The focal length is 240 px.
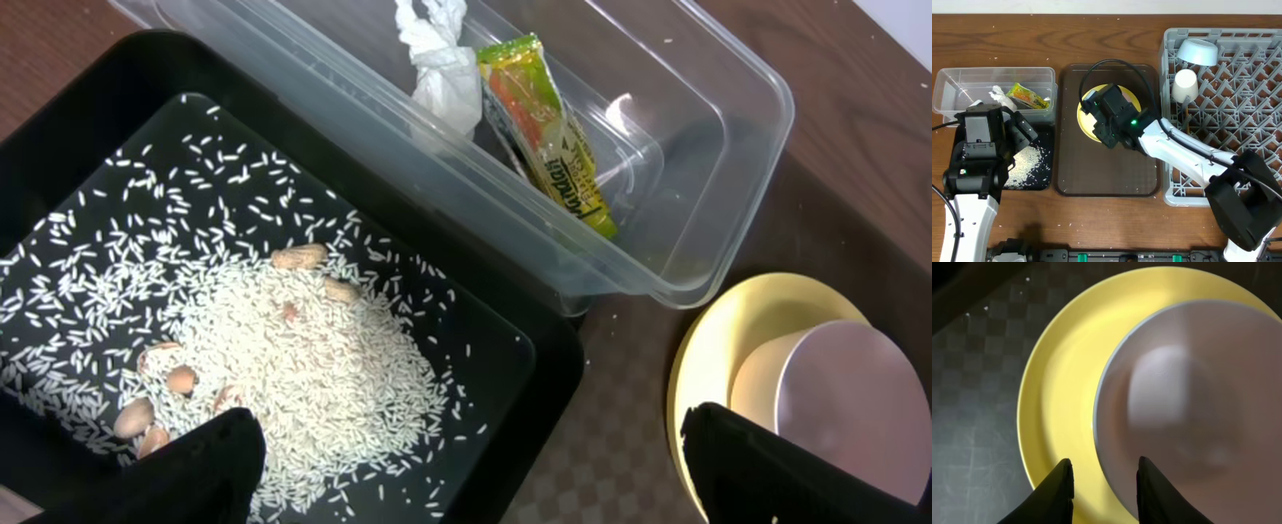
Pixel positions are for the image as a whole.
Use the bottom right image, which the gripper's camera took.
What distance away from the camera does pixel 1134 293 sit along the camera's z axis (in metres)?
0.149

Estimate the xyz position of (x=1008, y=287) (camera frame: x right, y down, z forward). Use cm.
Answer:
(-6.6, -7.2, 15.7)

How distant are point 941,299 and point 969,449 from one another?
3.76 inches

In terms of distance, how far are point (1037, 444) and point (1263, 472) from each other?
0.397 feet

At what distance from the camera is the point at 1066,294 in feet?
0.528

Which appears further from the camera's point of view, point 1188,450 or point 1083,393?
point 1083,393

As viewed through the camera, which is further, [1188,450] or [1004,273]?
[1004,273]

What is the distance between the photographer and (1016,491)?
149 millimetres

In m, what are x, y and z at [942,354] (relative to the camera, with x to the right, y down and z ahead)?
(-0.107, -0.025, 0.150)

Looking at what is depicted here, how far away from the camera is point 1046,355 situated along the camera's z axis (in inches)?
5.60

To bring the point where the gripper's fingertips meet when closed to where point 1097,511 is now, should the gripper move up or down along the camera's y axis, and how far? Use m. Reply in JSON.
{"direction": "down", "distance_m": 0.042}

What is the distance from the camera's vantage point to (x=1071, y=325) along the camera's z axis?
0.144 meters

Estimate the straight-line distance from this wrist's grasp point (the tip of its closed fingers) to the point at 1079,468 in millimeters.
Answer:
62

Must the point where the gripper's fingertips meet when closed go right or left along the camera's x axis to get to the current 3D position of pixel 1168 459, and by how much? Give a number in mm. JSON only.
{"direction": "right", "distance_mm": 36}

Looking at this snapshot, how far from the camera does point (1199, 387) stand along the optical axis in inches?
5.09

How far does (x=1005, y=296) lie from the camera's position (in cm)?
15.7

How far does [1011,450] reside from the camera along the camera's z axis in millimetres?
151

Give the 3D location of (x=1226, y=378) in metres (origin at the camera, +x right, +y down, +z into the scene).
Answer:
(0.064, -0.008, 0.127)

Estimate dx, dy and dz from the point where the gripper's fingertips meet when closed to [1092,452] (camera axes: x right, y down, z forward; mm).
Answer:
(-7, 5, 61)

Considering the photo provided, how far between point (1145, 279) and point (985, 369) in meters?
0.118

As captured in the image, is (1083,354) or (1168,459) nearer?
(1168,459)

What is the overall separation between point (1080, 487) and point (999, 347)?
106mm

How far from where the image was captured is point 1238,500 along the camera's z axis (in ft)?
0.372

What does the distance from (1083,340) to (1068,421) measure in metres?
0.054

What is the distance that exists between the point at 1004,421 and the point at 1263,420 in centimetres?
14.8
